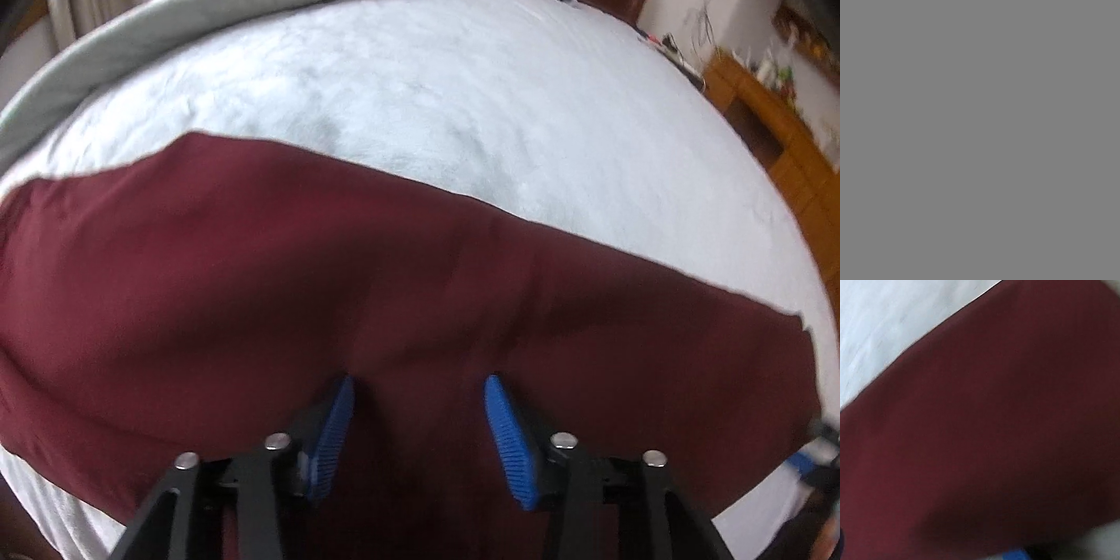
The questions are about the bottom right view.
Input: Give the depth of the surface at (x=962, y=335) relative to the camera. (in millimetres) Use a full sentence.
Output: The surface at (x=962, y=335) sits 155 millimetres from the camera.
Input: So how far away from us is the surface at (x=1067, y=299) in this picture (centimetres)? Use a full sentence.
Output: From where the picture was taken, the surface at (x=1067, y=299) is about 12.1 centimetres away.
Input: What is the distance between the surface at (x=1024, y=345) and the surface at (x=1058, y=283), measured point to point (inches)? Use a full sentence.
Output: Measured point to point, the surface at (x=1024, y=345) and the surface at (x=1058, y=283) are 2.0 inches apart.
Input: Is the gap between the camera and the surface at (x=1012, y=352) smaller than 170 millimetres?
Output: yes
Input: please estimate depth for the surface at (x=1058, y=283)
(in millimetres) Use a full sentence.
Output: The surface at (x=1058, y=283) appears at a camera distance of 126 millimetres.
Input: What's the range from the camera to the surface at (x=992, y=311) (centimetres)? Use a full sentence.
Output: The surface at (x=992, y=311) lies at roughly 14.8 centimetres from the camera.
